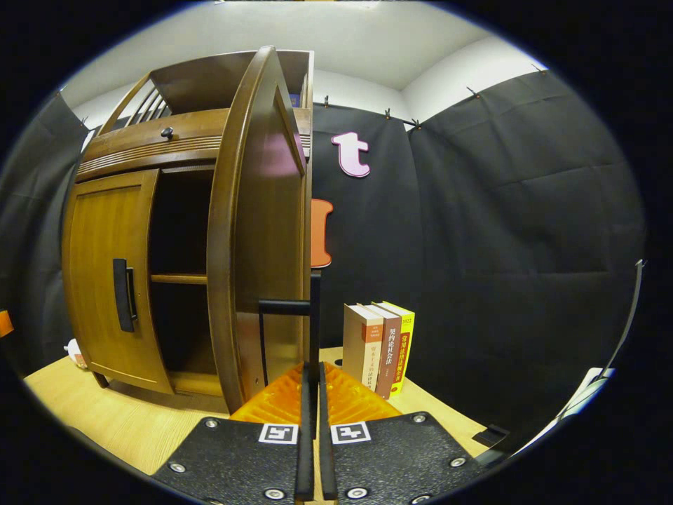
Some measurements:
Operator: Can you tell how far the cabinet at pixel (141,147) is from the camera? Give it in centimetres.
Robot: 15.7
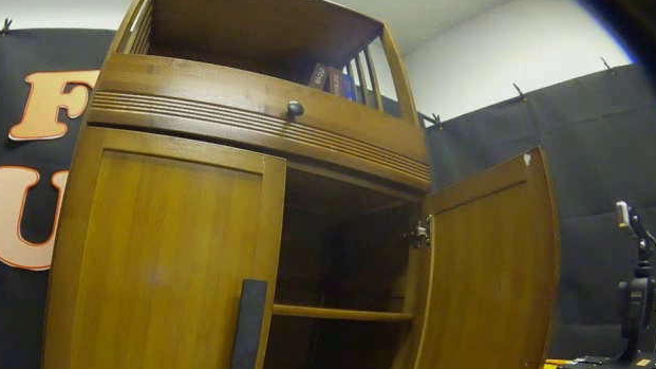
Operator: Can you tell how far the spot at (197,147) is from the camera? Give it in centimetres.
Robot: 40.6
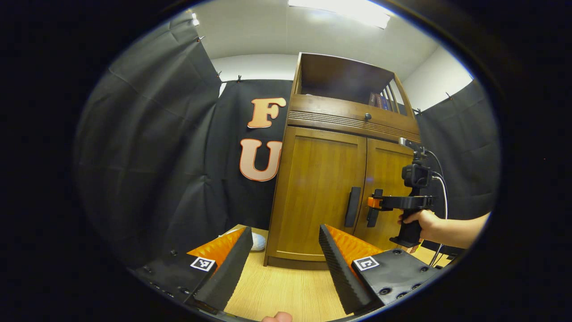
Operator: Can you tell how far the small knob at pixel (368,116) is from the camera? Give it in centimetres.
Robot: 41.2
